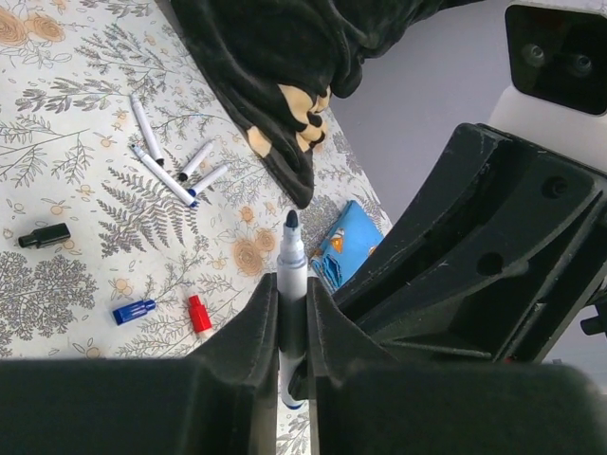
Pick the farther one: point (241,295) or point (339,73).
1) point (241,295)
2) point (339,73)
2
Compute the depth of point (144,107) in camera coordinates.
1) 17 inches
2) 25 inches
1
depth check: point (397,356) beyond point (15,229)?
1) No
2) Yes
1
